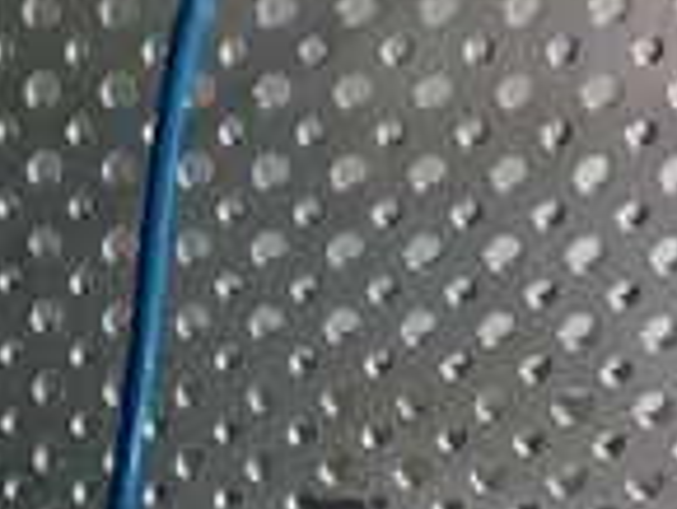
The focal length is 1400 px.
From the viewpoint of this photo, point [95, 450] is 15.1 inches away.
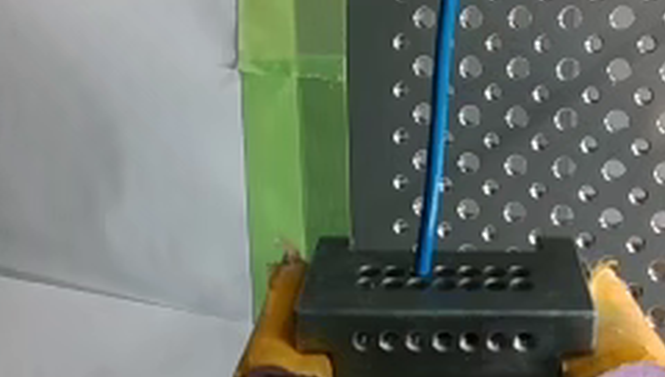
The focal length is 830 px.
From the viewpoint of this photo, point [389, 90] is 14.0 inches away.
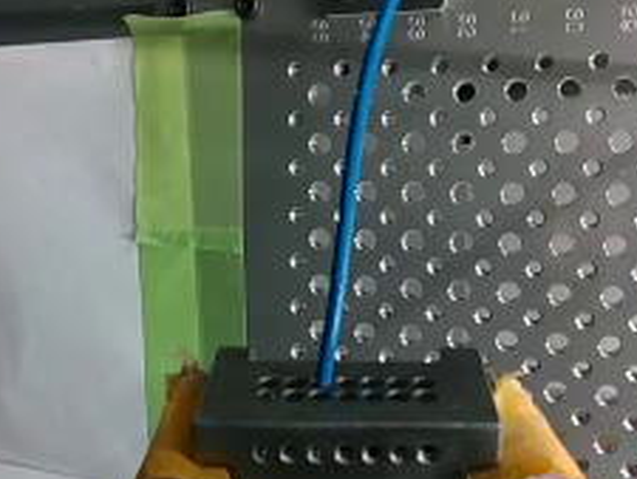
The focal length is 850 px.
From the viewpoint of this photo, point [43, 24] is 15.6 inches away.
